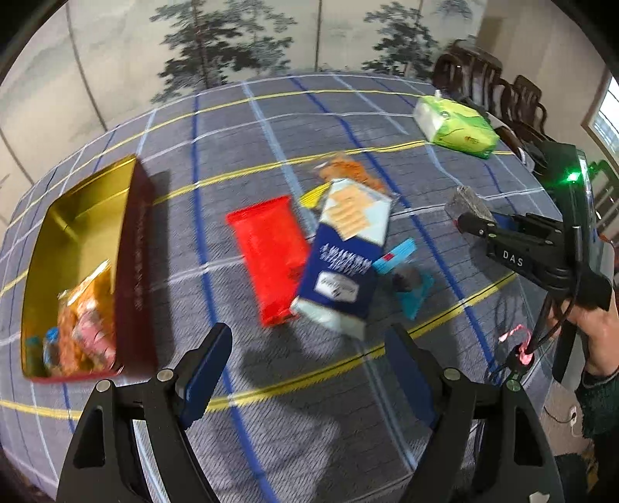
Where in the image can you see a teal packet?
(410, 286)

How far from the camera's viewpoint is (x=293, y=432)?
0.134 meters

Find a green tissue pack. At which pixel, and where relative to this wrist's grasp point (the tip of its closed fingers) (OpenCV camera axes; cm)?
(457, 126), offset (22.6, -24.2, 13.6)

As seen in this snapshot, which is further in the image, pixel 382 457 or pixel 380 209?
pixel 380 209

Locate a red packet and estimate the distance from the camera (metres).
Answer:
(267, 255), 0.185 metres

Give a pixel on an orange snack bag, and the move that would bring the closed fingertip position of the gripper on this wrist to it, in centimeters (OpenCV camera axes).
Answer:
(348,170), offset (4.0, -12.7, 9.3)

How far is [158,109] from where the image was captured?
35.7 cm

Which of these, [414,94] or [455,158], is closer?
[455,158]

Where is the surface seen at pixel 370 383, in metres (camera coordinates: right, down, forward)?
(0.045, 0.087, 0.153)

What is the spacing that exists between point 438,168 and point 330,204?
0.204 metres

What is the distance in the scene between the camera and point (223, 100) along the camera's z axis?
0.349 meters

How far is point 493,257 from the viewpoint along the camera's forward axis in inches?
5.74

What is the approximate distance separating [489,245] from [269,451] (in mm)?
223

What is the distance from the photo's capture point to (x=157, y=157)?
0.878ft

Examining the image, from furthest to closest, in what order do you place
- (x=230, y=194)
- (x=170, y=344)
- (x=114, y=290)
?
1. (x=230, y=194)
2. (x=170, y=344)
3. (x=114, y=290)

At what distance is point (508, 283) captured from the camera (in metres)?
0.194

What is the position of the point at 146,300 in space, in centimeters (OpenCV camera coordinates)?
(-13.7, 3.2, 16.6)

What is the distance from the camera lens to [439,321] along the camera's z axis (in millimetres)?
176

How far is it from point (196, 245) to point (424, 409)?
8.21 inches

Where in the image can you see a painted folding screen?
(232, 39)

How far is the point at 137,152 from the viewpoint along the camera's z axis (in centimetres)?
27.8

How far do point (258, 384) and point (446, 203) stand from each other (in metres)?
0.260

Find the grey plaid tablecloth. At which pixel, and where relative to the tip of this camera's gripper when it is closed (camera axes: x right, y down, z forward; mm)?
[271, 136], offset (-50, -204, 153)
